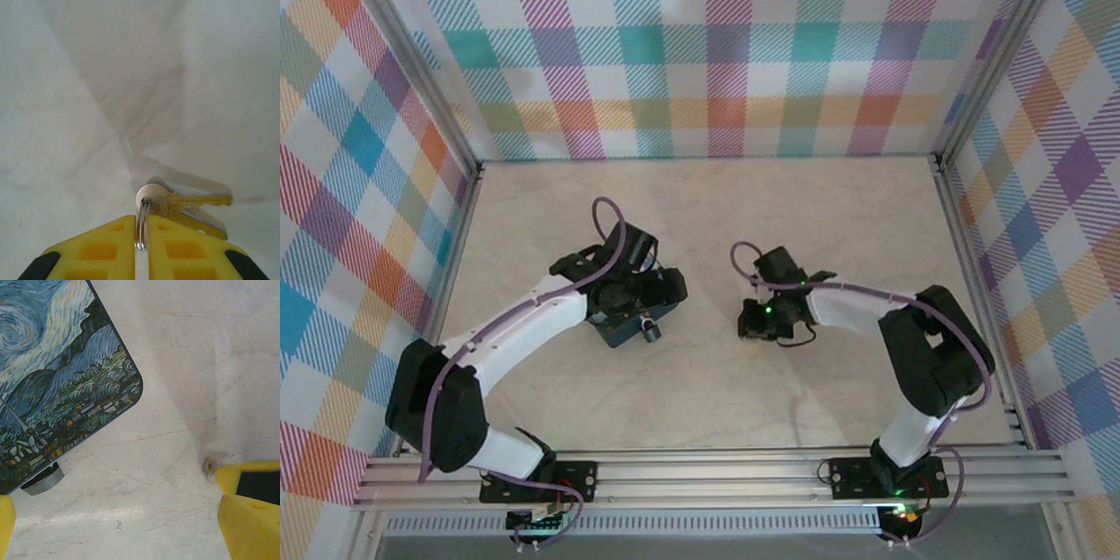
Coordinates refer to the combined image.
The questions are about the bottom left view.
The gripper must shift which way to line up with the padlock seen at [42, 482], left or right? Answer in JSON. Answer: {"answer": "left"}
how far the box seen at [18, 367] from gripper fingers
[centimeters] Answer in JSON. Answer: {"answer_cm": 8.3}
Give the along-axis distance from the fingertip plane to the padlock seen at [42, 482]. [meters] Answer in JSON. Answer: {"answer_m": 0.065}
